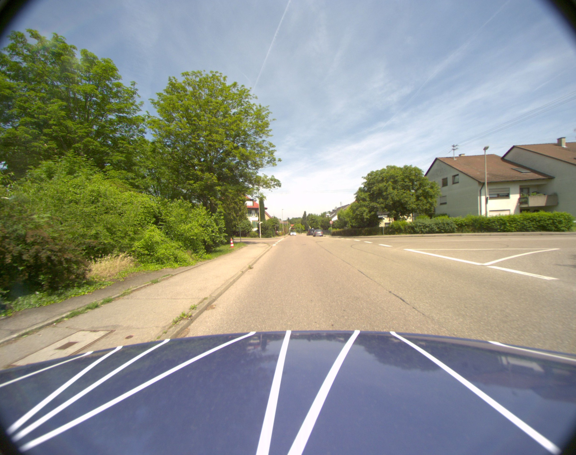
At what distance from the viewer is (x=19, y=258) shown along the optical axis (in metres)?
3.57

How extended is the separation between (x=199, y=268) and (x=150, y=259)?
1664 millimetres

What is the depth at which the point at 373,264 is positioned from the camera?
27.0ft

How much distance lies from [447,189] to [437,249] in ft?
85.0

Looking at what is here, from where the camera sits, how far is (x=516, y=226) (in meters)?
18.7

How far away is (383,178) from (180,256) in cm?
2685

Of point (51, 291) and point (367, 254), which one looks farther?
point (367, 254)

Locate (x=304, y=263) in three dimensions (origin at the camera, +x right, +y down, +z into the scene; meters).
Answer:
(0.70, 1.51, 9.05)

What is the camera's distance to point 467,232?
20599 millimetres

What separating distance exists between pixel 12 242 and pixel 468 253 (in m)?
14.7

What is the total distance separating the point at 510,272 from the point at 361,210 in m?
20.8

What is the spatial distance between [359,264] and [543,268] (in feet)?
18.0

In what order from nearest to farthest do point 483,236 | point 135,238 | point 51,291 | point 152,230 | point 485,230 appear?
point 51,291, point 135,238, point 152,230, point 483,236, point 485,230

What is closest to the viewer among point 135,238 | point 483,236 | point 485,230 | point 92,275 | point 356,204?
point 92,275

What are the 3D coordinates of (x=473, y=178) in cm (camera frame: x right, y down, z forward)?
(2359, -661, 2592)

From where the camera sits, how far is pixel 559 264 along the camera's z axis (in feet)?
21.7

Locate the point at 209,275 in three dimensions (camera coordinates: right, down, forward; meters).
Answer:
(-2.66, 1.53, 6.75)

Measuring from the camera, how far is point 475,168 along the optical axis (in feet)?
91.6

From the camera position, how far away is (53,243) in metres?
4.21

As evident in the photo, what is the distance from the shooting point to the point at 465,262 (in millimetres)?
7719

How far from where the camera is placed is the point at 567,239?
13.0 metres

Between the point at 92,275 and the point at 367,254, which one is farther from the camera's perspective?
the point at 367,254

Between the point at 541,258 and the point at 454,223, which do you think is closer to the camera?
the point at 541,258
